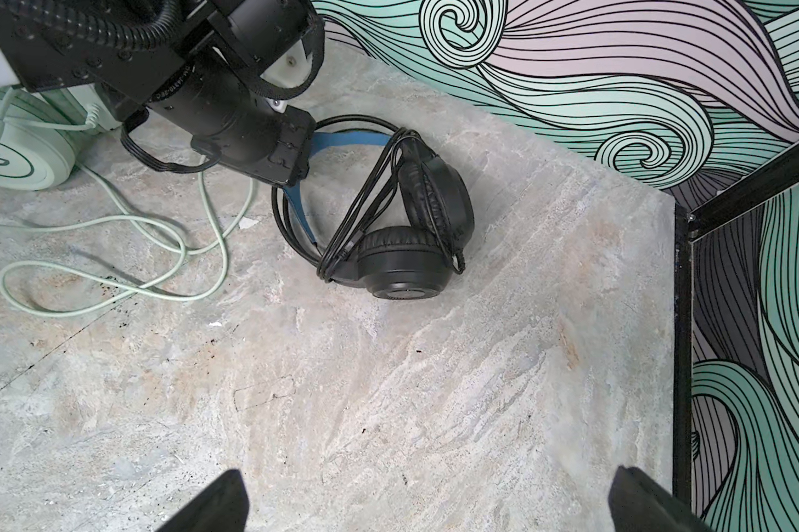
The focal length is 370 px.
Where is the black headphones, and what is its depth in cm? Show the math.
Pixel: (401, 260)
Endpoints: (351, 286), (399, 127)
Apparent size = √((399 - 351)² + (286 - 127)²) = 166 px
Actual size ≈ 16.6 cm
Depth = focal length × actual size / apparent size = 370 × 16.6 / 166 = 37.0 cm
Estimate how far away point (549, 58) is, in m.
0.509
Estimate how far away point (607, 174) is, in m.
0.587
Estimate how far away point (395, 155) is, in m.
0.402
